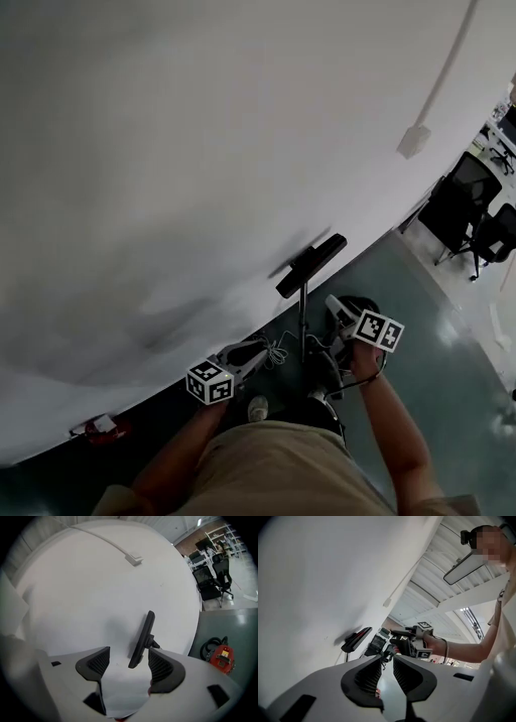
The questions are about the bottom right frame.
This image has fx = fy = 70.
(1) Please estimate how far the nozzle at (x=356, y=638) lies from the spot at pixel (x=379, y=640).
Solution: approx. 2209 mm
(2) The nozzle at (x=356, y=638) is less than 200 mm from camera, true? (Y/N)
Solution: N
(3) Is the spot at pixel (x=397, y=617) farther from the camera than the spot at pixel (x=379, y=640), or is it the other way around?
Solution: the spot at pixel (x=397, y=617)
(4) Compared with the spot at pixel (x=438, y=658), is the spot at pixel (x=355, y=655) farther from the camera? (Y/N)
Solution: N
